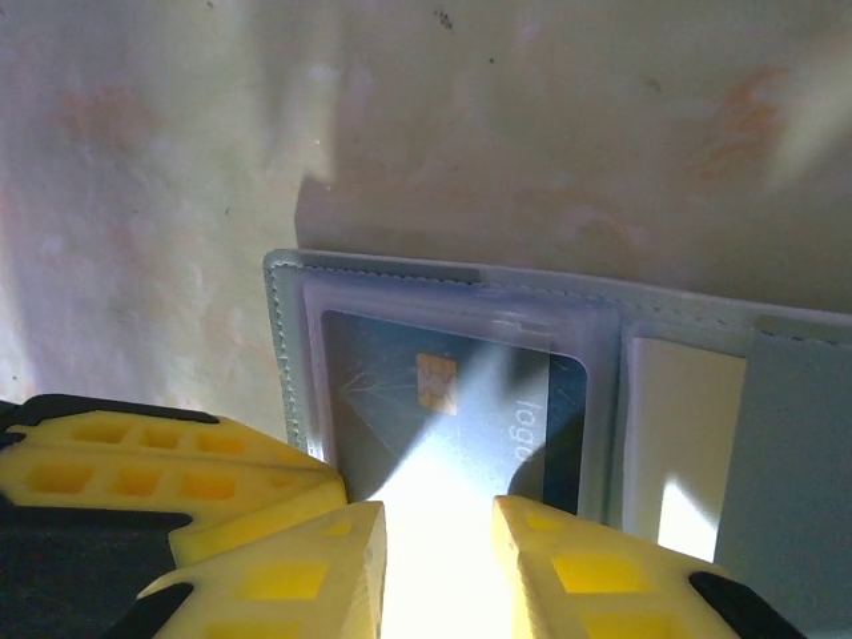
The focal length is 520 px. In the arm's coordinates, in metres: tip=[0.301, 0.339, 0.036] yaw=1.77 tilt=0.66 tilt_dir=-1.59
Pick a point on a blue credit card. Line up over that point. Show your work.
Blue credit card: at (459, 400)
Going straight down, the gripper lands at: (461, 503)
Gap right in the picture ≈ 0.000 m
Gap up in the picture ≈ 0.022 m
Picture right, in the arm's axes = (cos(yaw), sin(yaw)) = (cos(1.77), sin(1.77)) = (-0.198, 0.980)
Picture up, in the arm's axes = (-sin(yaw), cos(yaw)) = (-0.980, -0.198)
Move = gap right × picture right + gap up × picture up = 0.000 × (-0.198, 0.980) + 0.022 × (-0.980, -0.198) = (-0.022, -0.004) m
Goal = tip + move = (0.301, 0.339) + (-0.022, -0.004) = (0.279, 0.335) m
Distance to move = √((-0.022)² + (-0.004)²) = 0.022 m
Lined up to begin with (within 0.02 m)? 0.022 ≥ 0.02, so no
